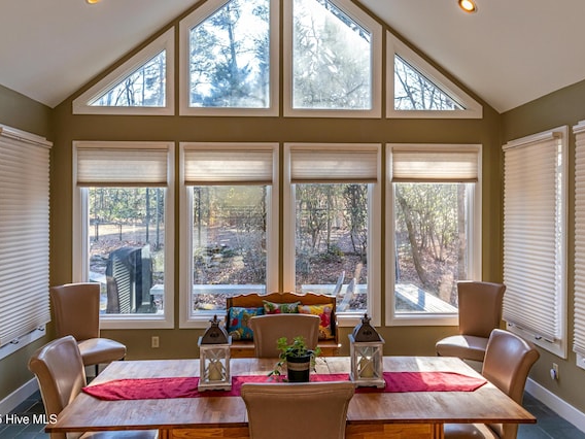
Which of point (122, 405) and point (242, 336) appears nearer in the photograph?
point (122, 405)

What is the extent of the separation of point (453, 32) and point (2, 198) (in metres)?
4.09

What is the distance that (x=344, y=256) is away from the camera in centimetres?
469

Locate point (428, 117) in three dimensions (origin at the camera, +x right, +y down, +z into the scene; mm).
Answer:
(1450, -1077, 4634)

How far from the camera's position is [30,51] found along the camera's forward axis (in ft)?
11.3

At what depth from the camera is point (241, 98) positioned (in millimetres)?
4569

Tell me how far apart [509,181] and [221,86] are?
3.10 metres

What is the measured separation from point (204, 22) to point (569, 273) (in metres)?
4.17

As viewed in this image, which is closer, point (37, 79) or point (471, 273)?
point (37, 79)

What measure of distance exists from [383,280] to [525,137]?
1960mm

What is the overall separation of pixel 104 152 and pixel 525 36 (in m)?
3.94

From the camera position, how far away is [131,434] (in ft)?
7.38

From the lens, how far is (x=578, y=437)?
3.25 metres

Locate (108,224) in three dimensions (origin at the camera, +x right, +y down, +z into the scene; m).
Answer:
(-1.93, 0.05, 4.60)

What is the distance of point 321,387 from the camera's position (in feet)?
5.53

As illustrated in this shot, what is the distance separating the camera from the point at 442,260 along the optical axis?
4.73 m

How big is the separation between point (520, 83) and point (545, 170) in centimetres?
83

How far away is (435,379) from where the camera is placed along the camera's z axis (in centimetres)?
234

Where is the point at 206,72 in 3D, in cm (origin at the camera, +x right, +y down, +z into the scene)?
(-90, -153, 456)

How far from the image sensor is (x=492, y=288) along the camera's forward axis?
14.0 feet

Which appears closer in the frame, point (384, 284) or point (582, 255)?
point (582, 255)

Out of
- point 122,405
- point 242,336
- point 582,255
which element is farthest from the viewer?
point 242,336

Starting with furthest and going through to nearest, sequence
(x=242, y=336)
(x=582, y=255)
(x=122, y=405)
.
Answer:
(x=242, y=336)
(x=582, y=255)
(x=122, y=405)
